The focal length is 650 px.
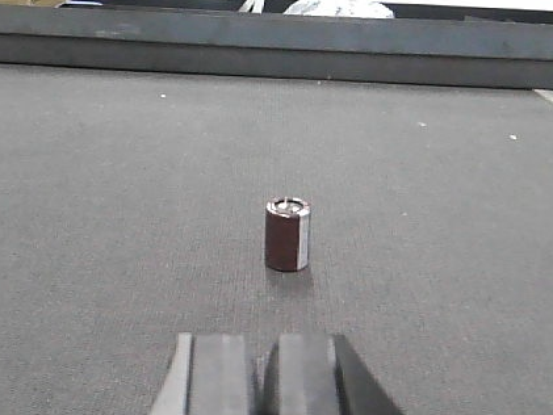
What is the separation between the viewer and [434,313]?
406 millimetres

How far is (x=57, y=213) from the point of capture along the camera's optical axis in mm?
501

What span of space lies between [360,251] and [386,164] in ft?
0.584

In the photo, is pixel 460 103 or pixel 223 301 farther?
pixel 460 103

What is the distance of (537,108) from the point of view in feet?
2.706

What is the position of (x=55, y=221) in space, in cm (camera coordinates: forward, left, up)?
(49.0, 16.8, -1.0)

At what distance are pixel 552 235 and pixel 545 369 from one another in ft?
0.582

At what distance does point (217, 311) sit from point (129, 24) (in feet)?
1.902

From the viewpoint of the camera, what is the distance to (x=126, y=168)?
587mm

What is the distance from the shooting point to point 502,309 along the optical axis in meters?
0.414

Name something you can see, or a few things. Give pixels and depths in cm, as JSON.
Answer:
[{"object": "cylindrical capacitor", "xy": [288, 235], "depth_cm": 42.2}]

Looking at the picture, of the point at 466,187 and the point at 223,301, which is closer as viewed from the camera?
the point at 223,301

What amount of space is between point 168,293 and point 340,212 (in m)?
0.178

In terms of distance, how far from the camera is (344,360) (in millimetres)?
106

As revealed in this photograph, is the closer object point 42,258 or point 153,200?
point 42,258

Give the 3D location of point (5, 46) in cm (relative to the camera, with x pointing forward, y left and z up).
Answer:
(87.6, 36.7, 21.9)

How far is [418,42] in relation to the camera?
0.911m

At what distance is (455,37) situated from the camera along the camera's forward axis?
91.2 cm
